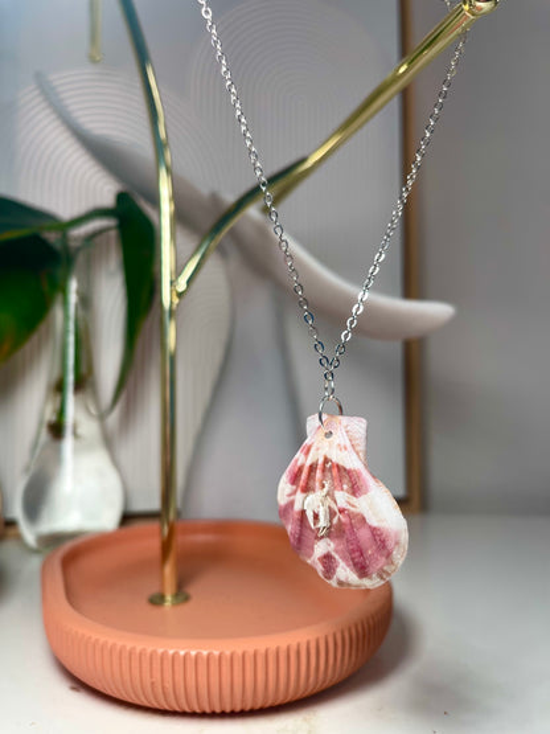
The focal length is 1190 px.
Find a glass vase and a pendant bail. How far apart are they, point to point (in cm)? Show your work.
Glass vase: at (69, 446), depth ≈ 54.9 cm
Pendant bail: at (321, 409), depth ≈ 35.5 cm
Offset in the image plane ≈ 11.2 cm
Depth offset = 54.9 − 35.5 = 19.4 cm
Straight-line distance = √(offset in the image plane² + depth offset²) = √(11.2² + 19.4²) = 22.4 cm
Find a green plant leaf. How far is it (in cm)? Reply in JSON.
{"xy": [134, 277], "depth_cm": 55.7}
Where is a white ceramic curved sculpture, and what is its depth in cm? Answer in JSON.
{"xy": [259, 242], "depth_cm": 51.0}
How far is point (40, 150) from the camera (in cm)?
56.7
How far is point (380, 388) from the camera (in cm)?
60.6
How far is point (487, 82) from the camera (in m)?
0.602
